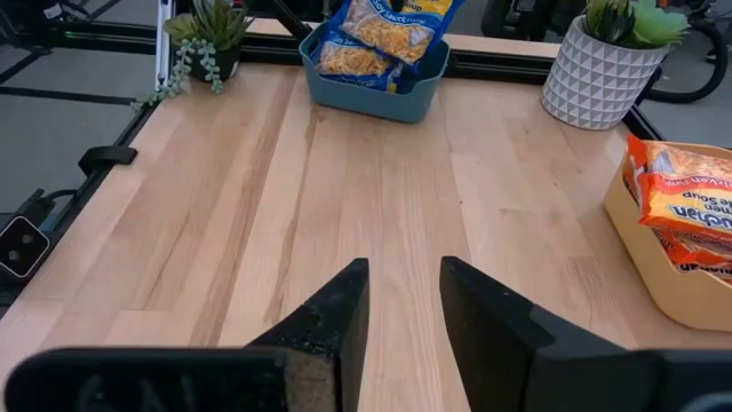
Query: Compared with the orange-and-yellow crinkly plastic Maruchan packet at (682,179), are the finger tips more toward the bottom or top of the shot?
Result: bottom
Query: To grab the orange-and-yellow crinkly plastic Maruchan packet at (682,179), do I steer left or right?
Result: right
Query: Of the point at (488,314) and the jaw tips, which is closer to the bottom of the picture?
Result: the point at (488,314)
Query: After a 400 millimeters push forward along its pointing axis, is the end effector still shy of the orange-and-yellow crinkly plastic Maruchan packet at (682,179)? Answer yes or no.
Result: no
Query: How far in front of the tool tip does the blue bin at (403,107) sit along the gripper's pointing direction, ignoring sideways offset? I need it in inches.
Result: 17.0
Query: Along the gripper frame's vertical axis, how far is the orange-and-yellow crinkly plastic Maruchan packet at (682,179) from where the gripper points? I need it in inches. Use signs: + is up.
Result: -1.6
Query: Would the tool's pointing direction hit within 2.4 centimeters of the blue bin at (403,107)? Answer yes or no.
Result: no
